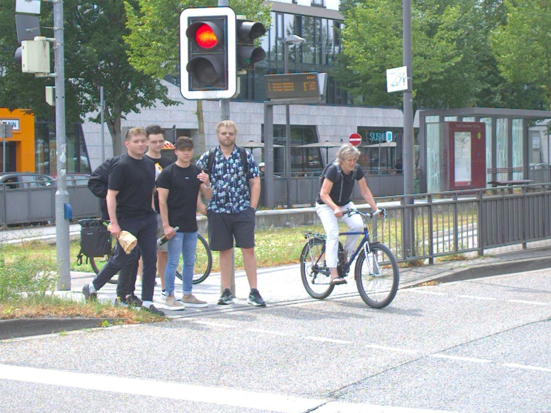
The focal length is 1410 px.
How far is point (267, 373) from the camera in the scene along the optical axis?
9992 millimetres

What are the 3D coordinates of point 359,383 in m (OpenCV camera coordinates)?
(0.58, 1.21, 9.72)

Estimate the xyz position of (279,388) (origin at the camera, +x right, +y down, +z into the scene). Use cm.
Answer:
(2, 120, 940)

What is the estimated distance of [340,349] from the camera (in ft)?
37.3

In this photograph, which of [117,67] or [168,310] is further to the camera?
[117,67]

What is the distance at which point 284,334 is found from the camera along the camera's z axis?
40.7 ft

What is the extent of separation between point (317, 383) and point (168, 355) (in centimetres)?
162

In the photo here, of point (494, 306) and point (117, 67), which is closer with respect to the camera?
point (494, 306)

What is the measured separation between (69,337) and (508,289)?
6.88 meters

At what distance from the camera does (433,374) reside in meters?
10.1

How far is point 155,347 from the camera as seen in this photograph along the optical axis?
11239 mm

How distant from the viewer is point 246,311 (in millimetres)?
14097

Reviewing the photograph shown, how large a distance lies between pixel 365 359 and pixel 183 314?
10.3 feet

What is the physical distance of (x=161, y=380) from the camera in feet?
31.5

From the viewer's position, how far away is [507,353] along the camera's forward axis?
11.4 meters

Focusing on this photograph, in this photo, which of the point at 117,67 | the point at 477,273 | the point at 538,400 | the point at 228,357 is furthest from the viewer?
the point at 117,67

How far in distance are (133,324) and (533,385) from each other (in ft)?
13.8

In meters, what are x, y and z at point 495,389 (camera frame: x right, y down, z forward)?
(1.48, 1.23, 9.50)

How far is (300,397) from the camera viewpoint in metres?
9.02

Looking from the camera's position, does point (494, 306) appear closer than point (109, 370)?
No

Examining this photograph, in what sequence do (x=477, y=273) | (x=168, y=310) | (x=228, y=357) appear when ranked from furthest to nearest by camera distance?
1. (x=477, y=273)
2. (x=168, y=310)
3. (x=228, y=357)

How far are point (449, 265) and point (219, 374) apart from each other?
9.20m

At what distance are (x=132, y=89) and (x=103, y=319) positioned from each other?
3654cm
